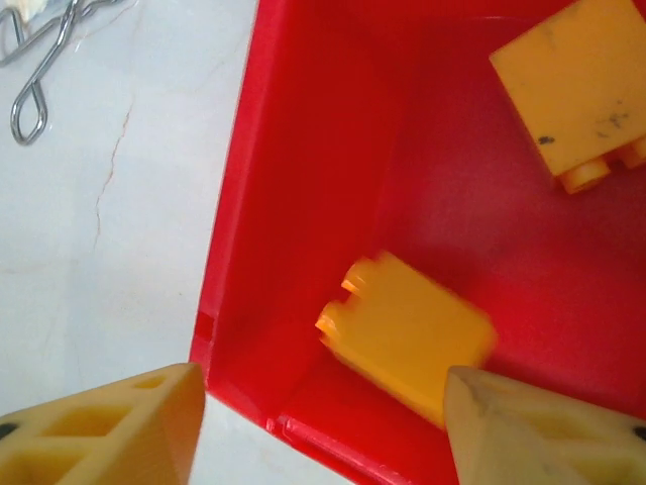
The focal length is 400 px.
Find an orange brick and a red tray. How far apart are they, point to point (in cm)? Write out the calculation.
Orange brick: pixel (409, 344), depth ≈ 11.5 cm
Red tray: pixel (303, 182), depth ≈ 11.6 cm
Difference in the image plane ≈ 5.6 cm
Depth difference = 11.6 - 11.5 = 0.1 cm
Total distance = sqrt(difference in the image plane^2 + depth difference^2) = sqrt(5.6^2 + 0.1^2) = 5.6 cm
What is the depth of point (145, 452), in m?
0.066
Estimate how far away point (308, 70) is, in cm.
10.5
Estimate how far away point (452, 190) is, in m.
0.147
